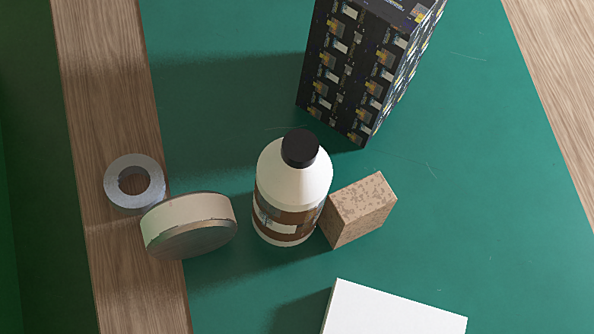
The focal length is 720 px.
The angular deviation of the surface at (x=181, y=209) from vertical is 83°.
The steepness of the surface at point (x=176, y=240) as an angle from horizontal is 90°.
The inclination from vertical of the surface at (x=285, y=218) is 0°.
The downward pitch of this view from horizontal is 65°.
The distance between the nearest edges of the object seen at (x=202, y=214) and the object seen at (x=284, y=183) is 2.1 centimeters.
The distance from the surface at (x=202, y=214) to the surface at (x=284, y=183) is 8.1 centimeters.
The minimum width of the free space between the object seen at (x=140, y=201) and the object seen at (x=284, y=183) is 8.8 centimeters.
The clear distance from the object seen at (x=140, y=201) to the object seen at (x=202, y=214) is 2.3 centimeters.
